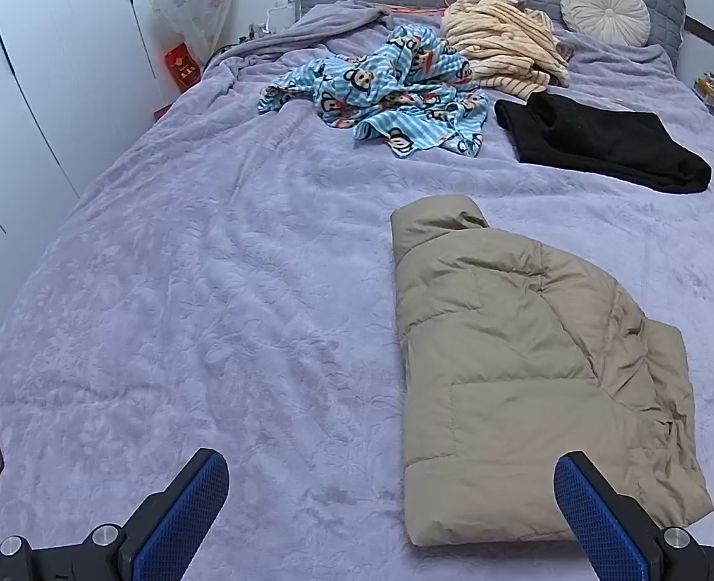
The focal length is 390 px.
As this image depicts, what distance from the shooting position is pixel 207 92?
90.7cm

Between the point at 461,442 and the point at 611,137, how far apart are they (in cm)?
78.3

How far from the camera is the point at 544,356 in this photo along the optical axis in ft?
1.005

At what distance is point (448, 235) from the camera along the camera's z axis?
0.414m

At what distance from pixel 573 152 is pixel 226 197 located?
657 millimetres

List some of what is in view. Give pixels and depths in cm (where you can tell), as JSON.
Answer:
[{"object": "crumpled blue cartoon-print garment", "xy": [385, 92], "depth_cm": 73.4}, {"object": "striped cream garment", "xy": [505, 46], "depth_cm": 85.4}, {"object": "round cushion", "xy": [606, 7]}, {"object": "folded black garment", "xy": [606, 141], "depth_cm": 66.8}, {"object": "tan puffer jacket", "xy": [530, 369], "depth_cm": 30.1}, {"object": "purple bedspread", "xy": [231, 299], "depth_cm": 50.7}]

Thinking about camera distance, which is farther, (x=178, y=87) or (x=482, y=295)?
(x=178, y=87)

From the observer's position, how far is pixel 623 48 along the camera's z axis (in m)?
1.022

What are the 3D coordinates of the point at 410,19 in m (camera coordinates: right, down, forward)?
(0.168, -0.989, 1.164)

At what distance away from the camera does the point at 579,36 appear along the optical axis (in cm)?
100.9

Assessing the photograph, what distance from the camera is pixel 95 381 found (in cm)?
44.5

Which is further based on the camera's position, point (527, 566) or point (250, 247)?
point (250, 247)

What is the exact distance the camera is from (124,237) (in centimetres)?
61.4

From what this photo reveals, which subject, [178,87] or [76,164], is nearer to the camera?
[76,164]

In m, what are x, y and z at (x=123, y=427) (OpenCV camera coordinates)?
(-0.293, 0.157, 0.402)

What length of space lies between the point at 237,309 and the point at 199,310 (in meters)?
0.058

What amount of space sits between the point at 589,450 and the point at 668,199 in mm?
641

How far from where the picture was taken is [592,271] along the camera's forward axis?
35.5cm
